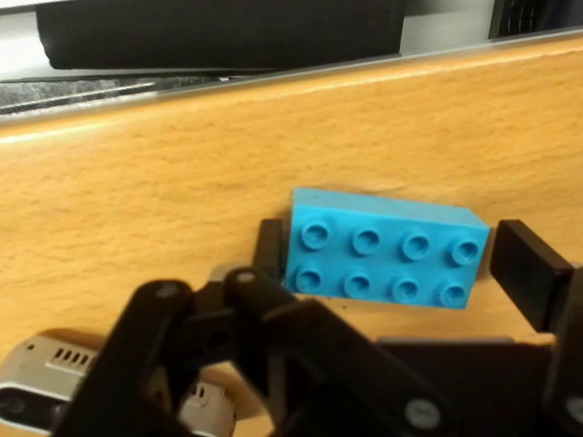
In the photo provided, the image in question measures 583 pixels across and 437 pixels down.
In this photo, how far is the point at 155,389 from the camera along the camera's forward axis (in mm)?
84

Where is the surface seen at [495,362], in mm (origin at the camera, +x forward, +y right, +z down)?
(88, 41, 29)

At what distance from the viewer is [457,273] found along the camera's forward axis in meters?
0.155

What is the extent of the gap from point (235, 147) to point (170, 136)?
23mm

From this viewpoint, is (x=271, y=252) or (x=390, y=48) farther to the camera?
(x=390, y=48)

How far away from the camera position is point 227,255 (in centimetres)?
17.5

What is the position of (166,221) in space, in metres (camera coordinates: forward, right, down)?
(0.169, -0.047, 0.001)

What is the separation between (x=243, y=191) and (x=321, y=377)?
0.096 metres

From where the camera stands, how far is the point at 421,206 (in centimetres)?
16.3

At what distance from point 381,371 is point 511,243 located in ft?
0.316

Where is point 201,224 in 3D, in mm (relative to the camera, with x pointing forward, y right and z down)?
(170, -34, 2)

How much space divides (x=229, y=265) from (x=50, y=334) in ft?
0.264

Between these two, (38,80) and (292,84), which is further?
(38,80)

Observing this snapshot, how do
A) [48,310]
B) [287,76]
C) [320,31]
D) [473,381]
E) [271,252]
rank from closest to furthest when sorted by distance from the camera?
1. [473,381]
2. [271,252]
3. [287,76]
4. [48,310]
5. [320,31]

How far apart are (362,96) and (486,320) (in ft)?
0.365

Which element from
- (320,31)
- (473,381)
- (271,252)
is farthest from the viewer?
(320,31)

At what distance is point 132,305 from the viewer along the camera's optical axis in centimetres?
10.5

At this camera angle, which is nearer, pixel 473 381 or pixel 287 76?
pixel 473 381

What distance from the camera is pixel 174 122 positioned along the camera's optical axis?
0.155 metres

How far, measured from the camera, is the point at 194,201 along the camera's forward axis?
0.166 meters

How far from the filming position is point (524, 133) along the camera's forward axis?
0.158 m

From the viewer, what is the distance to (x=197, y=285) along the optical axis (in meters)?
0.180
